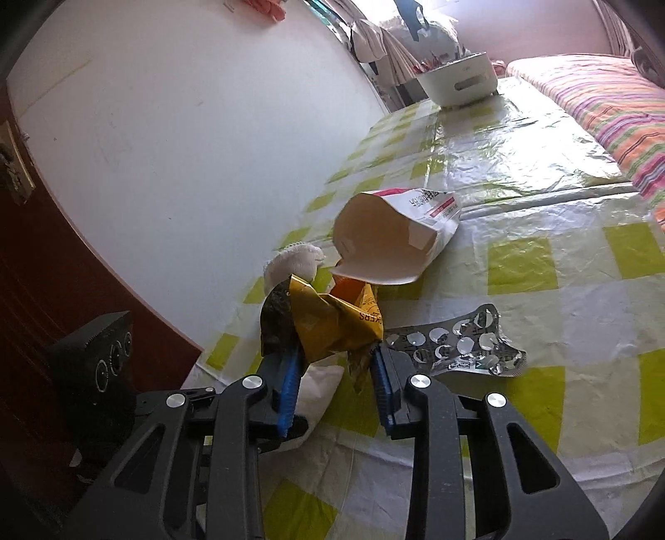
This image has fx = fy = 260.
Could you estimate how far pixel (301, 59) is from the camera (m)?
Answer: The depth is 0.814 meters.
Checking: how far is the yellow wrapper seen at (328, 327) from my camera right now (m)?
Answer: About 0.101 meters.
How far do you reckon the yellow wrapper seen at (328, 327) is from pixel (301, 59) (m)?
Answer: Roughly 1.190 meters.
In terms of distance to the camera, which is greater: pixel (250, 209) or pixel (540, 260)?
Answer: The more distant is pixel (250, 209).
Pixel (347, 117) or pixel (147, 102), which one's closer?
Answer: It's pixel (147, 102).
How much more depth does pixel (415, 69) have than pixel (341, 369) (m)?
Answer: 0.300 meters farther.
